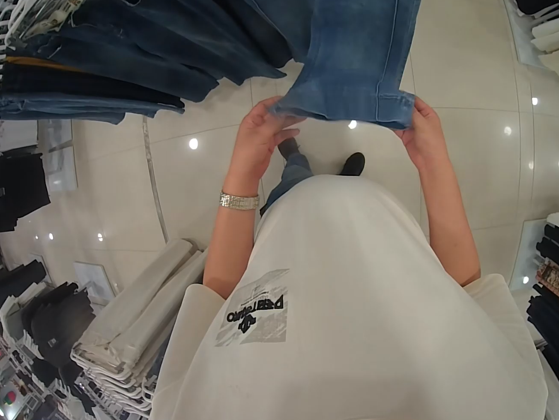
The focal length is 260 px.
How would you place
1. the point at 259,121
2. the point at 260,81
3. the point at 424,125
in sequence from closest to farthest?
1. the point at 424,125
2. the point at 259,121
3. the point at 260,81

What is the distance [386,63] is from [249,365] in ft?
2.286

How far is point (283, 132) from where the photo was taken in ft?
1.475

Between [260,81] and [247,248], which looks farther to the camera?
[260,81]

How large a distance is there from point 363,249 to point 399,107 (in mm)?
226

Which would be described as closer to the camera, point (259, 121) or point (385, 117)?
point (385, 117)

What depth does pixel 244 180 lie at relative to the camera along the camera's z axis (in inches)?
16.33

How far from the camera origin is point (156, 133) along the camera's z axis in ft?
5.097

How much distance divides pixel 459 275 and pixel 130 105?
1330 mm

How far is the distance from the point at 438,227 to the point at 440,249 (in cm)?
3.8

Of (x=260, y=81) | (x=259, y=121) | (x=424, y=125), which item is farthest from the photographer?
(x=260, y=81)

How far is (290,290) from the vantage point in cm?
25.2

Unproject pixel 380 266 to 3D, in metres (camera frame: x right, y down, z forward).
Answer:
(0.108, 0.062, 0.265)

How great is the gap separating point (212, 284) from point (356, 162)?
114.9cm

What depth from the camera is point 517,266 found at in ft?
4.317

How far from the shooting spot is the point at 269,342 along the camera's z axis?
8.44 inches

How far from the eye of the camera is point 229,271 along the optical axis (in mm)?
417

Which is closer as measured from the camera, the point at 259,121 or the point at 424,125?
the point at 424,125

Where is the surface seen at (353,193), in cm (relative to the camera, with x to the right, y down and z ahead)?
(11.3, -2.5, 38.9)

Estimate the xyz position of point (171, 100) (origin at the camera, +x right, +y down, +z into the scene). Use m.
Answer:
(-0.539, -0.515, 1.116)

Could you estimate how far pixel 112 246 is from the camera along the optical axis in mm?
1891

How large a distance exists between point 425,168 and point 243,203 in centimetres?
30.7

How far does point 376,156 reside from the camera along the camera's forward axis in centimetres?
141.0
